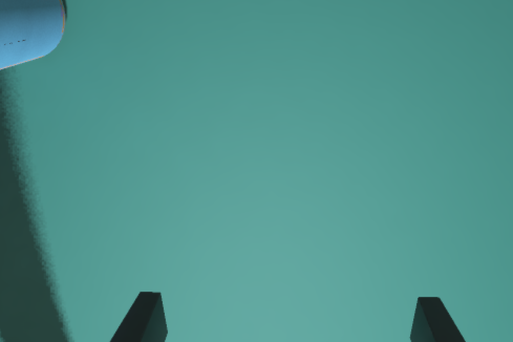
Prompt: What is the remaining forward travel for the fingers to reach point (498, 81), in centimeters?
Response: 15.5 centimeters.

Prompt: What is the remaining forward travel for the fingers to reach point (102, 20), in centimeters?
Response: 14.3 centimeters.

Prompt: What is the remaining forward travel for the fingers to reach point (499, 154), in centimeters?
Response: 15.4 centimeters.

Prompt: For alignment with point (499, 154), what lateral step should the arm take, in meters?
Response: 0.138 meters right.

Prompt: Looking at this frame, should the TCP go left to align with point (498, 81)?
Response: No.

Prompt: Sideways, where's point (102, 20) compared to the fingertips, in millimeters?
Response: 104 millimeters left.

